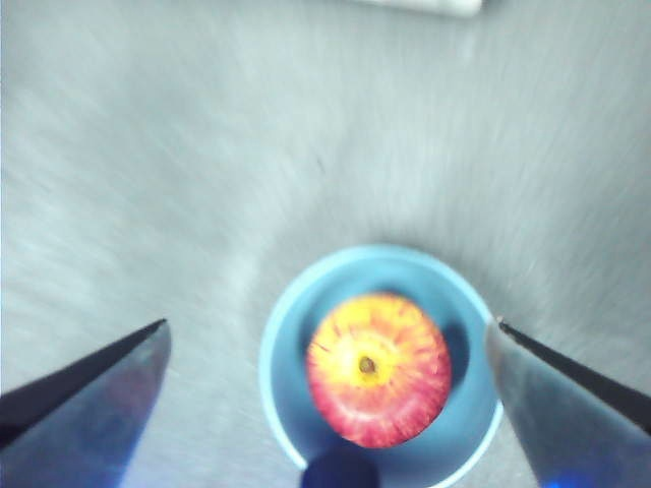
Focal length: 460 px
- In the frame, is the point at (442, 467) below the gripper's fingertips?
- Yes.
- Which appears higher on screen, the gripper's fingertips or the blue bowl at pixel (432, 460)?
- The gripper's fingertips.
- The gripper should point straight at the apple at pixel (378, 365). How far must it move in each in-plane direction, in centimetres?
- 2.2cm to the right, 6.2cm down.
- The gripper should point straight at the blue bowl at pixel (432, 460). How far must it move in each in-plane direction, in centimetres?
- 4.9cm to the right, 11.1cm down.
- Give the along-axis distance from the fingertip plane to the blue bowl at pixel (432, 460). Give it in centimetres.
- Roughly 5.8cm.
